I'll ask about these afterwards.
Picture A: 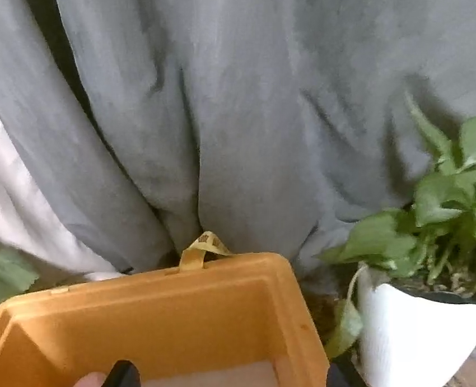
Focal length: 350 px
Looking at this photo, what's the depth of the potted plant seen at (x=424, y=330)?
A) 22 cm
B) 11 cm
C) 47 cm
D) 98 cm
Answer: A)
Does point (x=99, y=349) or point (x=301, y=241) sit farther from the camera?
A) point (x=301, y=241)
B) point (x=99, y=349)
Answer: A)
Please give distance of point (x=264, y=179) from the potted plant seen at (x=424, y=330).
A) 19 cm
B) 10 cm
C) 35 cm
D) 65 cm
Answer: A)
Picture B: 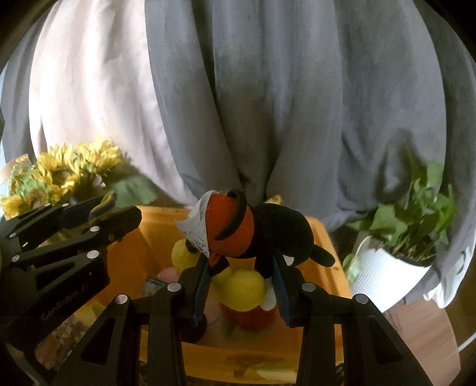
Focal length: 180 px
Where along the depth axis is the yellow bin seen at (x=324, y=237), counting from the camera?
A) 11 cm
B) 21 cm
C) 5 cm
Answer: B)
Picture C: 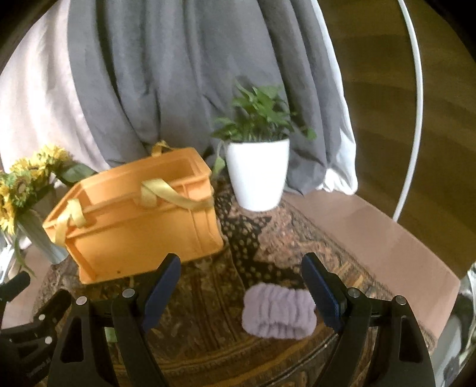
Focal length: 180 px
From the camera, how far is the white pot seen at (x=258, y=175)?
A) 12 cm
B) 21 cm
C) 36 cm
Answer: C)
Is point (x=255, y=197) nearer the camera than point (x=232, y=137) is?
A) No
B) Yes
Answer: A)
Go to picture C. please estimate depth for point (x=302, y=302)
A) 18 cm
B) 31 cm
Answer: A)
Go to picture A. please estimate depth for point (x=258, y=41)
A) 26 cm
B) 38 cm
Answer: A)
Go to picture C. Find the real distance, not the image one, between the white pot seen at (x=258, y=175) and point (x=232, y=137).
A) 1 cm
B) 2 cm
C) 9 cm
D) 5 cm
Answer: C)
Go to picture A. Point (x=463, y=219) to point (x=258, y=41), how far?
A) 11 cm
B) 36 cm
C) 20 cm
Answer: C)
